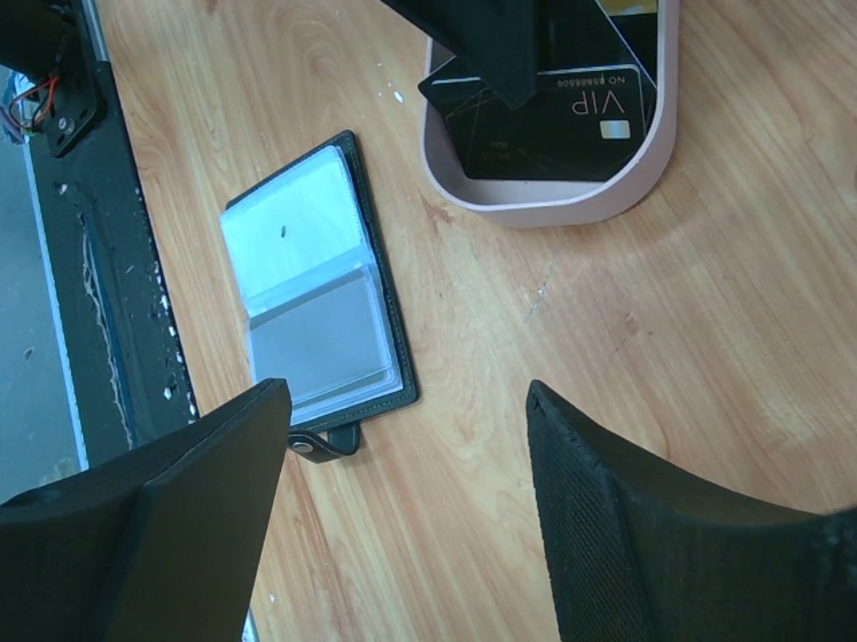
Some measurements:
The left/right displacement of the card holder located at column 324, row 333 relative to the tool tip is 4.8 centimeters left.
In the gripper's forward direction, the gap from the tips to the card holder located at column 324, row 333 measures 11.2 centimeters.
